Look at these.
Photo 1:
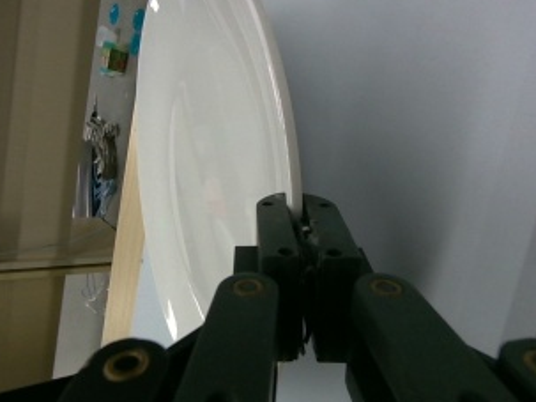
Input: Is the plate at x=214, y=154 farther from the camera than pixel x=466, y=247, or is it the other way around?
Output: That's the plate at x=214, y=154.
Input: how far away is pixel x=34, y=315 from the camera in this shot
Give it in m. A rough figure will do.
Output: It's 1.29 m away.
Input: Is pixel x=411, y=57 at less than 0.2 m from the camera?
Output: Yes.
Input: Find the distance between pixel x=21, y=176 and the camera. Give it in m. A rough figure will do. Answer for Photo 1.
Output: Close to 1.21 m.
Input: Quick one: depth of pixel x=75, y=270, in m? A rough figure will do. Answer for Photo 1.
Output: It's about 1.36 m away.
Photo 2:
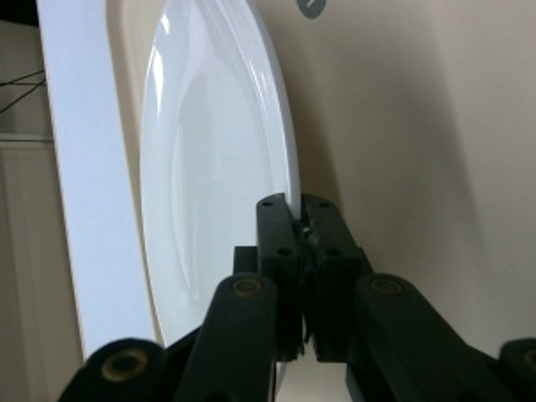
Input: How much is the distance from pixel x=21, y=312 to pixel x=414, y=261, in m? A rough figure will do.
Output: Roughly 1.59 m in a straight line.
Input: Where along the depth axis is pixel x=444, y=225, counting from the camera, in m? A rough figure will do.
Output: Its depth is about 0.13 m.
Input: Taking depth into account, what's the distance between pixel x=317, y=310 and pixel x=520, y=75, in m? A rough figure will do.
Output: I get 0.09 m.
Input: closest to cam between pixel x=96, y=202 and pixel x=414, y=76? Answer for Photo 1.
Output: The nearer one is pixel x=414, y=76.
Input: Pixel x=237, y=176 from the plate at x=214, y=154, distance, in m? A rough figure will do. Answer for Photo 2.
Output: I'd say 0.02 m.
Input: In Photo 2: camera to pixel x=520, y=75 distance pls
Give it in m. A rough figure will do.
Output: Pixel x=520, y=75 sits about 0.11 m away.
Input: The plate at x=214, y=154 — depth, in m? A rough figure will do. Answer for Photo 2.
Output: It's about 0.21 m away.
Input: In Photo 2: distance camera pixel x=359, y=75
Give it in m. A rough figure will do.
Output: The camera is 0.15 m from pixel x=359, y=75.
